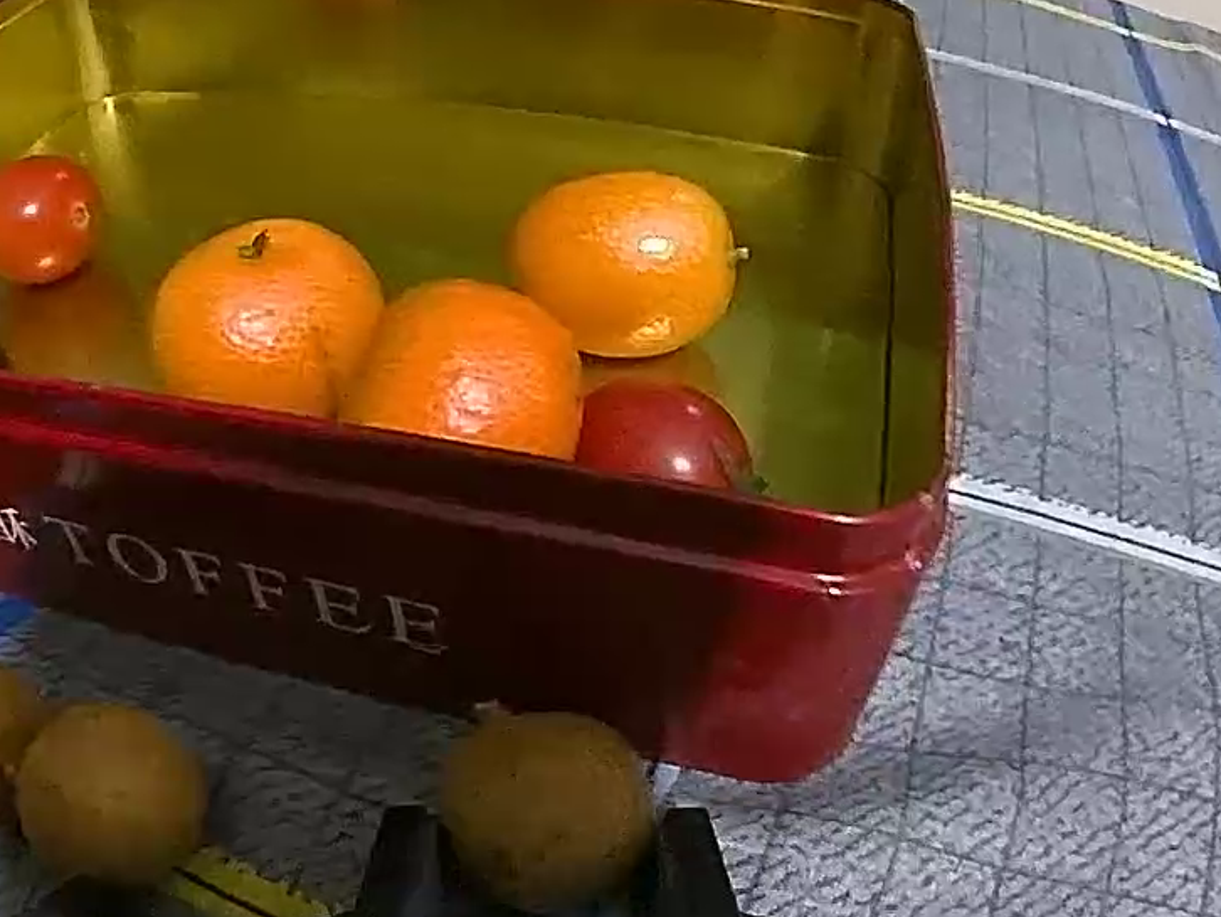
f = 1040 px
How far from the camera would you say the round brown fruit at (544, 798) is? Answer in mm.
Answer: 112 millimetres, roughly.
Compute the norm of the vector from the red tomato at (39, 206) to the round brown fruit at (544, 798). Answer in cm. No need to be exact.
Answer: Estimated: 17 centimetres.
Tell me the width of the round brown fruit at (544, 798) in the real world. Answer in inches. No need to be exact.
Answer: Probably around 1 inch.
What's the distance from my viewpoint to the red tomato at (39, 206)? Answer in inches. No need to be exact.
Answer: Close to 8 inches.
